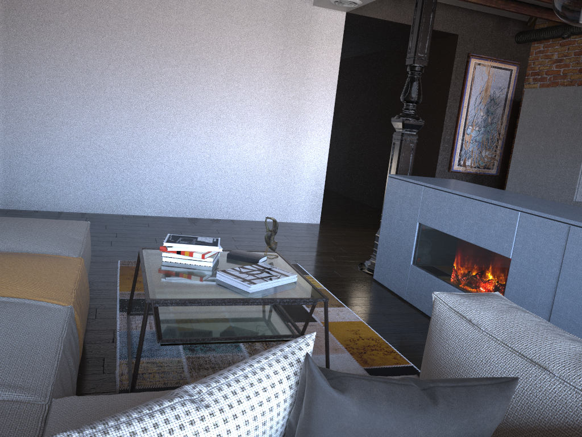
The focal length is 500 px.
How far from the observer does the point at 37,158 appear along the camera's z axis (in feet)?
16.3

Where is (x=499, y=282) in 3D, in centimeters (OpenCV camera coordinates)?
(112, 32, 270)

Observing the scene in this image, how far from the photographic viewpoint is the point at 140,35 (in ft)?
16.4

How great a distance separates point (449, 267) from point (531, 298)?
674mm

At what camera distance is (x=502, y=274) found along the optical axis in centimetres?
268

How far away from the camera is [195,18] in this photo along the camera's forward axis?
16.9ft

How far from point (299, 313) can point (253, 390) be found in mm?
2289

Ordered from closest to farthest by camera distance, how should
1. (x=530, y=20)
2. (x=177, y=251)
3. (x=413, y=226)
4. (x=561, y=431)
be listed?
(x=561, y=431), (x=177, y=251), (x=413, y=226), (x=530, y=20)

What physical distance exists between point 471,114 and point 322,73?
206 cm

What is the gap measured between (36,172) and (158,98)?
1.42m

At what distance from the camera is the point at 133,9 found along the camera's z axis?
4947 millimetres

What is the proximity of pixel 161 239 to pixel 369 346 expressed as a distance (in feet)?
8.01

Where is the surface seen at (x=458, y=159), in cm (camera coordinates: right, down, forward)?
(214, -80, 643)

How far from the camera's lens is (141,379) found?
2114 millimetres

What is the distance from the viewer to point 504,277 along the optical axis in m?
2.67

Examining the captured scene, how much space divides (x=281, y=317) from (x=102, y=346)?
2.81 feet

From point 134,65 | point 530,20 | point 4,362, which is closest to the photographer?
point 4,362

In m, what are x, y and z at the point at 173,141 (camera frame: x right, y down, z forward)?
(-1.24, -0.85, 5.33)

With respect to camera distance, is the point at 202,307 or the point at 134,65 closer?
the point at 202,307

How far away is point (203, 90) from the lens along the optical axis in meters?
5.32

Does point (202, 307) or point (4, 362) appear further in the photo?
point (202, 307)

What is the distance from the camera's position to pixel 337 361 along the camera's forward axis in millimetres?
2487

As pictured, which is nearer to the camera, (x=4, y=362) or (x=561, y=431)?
(x=561, y=431)
